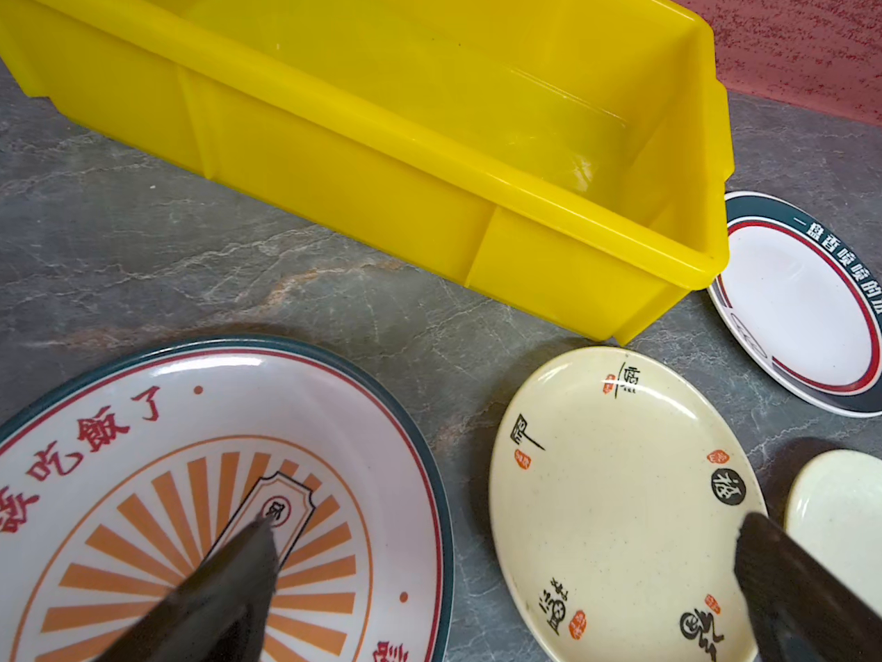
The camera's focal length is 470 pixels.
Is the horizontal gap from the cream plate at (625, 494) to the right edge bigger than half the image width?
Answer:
no
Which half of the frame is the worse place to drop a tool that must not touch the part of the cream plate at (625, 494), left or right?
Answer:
right
